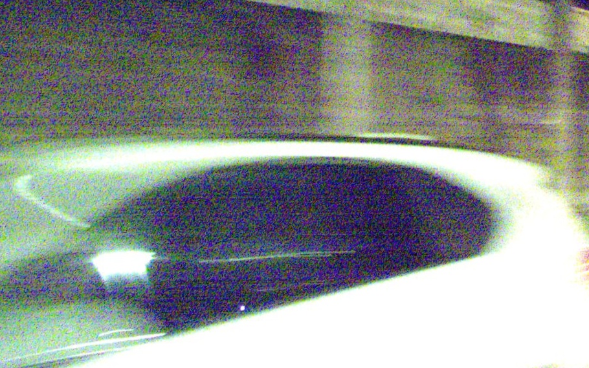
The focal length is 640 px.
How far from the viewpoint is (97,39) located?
17.9 ft

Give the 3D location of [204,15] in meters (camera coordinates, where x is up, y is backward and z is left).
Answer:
(1.47, -5.91, 0.79)

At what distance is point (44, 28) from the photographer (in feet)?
17.3

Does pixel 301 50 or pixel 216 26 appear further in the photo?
pixel 301 50

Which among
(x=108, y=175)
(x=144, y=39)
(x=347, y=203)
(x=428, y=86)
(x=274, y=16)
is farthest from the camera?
(x=428, y=86)

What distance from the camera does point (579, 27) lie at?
9.11 meters

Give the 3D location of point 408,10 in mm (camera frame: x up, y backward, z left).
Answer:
(1947, -7268, -1315)

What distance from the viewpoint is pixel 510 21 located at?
27.0 ft

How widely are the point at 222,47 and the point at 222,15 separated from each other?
0.95 ft

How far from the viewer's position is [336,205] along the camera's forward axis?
315cm

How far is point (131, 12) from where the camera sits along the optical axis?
5.59 m

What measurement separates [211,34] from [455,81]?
3098 mm

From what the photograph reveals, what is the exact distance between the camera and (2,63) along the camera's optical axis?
16.8 ft

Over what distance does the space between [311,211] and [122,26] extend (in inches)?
118

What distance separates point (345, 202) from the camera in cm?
317

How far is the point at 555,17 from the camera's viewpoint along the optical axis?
8600 millimetres

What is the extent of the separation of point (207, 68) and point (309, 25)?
3.91 feet

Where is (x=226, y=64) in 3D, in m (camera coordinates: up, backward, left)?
(1.07, -6.03, 0.61)

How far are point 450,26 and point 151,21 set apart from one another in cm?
372

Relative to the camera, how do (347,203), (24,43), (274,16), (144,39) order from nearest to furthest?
1. (347,203)
2. (24,43)
3. (144,39)
4. (274,16)

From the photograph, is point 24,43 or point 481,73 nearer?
point 24,43

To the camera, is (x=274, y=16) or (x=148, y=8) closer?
(x=148, y=8)

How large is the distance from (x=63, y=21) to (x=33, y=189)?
13.1ft
